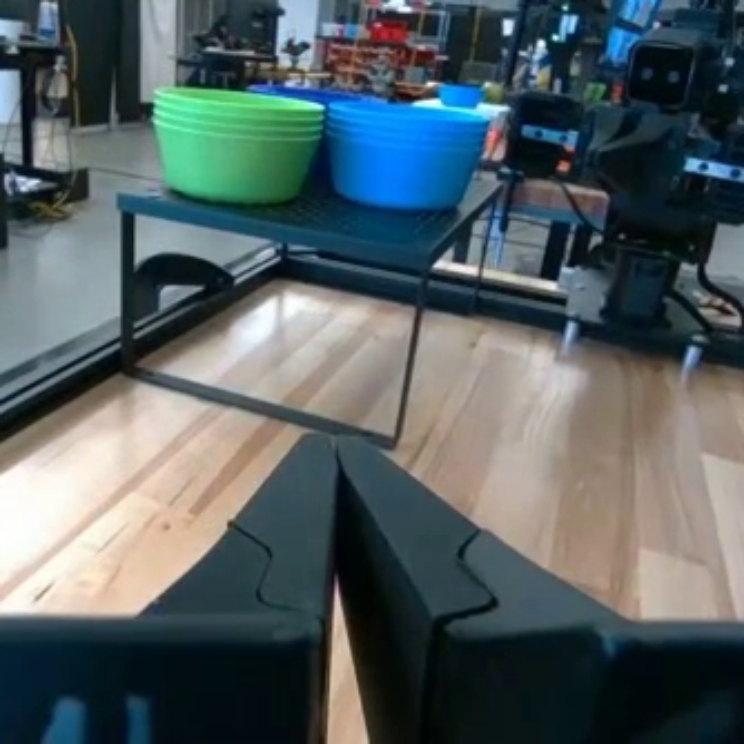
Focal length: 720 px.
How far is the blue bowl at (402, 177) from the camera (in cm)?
51.4
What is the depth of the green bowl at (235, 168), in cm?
49.5
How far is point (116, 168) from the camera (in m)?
4.392
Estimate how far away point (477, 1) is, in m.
3.625
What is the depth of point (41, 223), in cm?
390.3
